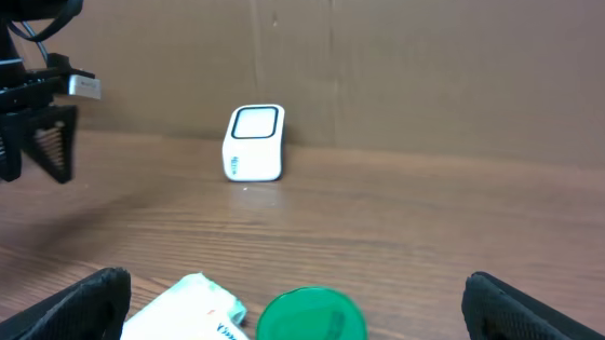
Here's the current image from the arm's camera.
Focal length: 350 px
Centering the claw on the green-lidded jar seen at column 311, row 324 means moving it 8 millimeters right and 104 millimeters down.
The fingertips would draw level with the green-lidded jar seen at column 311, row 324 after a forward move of 76 millimeters.
